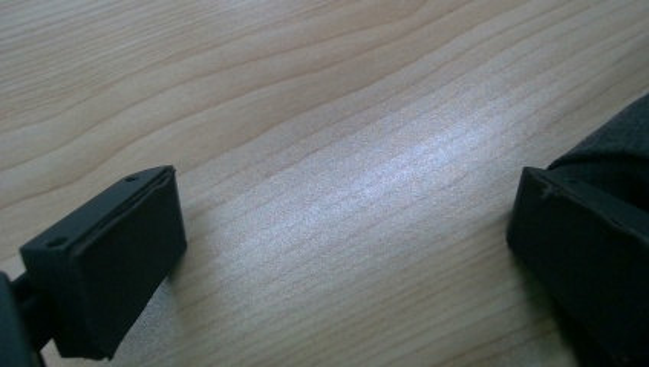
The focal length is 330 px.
<question>Quick one: depth of point (409, 75)? Round it. Reply in plain English.</question>
<answer>The depth is 12 cm.</answer>
<question>Quick one: depth of point (495, 20)? Round it. Reply in plain English.</question>
<answer>The depth is 13 cm.</answer>
<question>Quick one: depth of point (384, 230)? Round it. Reply in plain English.</question>
<answer>The depth is 10 cm.</answer>
<question>Quick one: depth of point (325, 165)? Round it. Reply in plain English.</question>
<answer>The depth is 11 cm.</answer>
